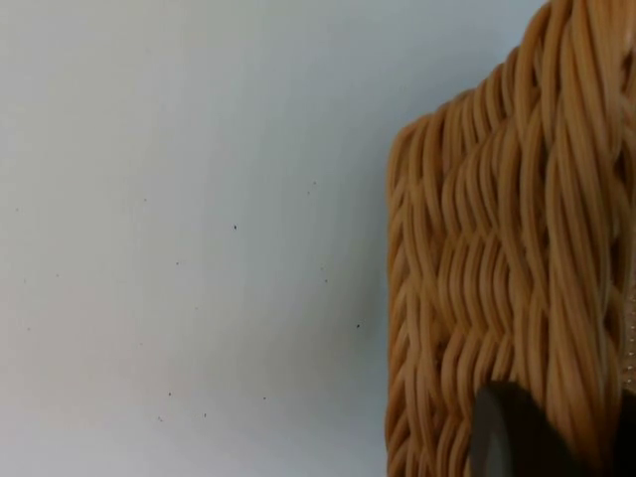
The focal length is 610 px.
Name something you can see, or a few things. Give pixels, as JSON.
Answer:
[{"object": "basket wall", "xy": [508, 288]}]

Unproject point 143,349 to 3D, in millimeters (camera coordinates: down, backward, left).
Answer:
(35, -213, 62)

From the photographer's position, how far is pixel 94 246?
19.8 centimetres

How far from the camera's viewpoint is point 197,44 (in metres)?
0.221

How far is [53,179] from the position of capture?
0.187 metres

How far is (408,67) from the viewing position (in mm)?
309

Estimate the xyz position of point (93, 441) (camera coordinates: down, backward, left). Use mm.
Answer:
(63, -203, 75)

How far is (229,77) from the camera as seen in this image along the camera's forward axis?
0.761ft

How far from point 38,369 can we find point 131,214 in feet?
0.186

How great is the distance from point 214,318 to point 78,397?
5.6 centimetres

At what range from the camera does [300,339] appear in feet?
0.877

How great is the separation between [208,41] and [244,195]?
5.8 cm

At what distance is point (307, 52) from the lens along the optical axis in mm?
260

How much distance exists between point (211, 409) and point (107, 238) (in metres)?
0.079

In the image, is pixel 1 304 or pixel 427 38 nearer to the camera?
pixel 1 304

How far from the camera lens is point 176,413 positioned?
8.84 inches

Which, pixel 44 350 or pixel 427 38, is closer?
pixel 44 350

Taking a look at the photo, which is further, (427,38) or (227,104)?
(427,38)
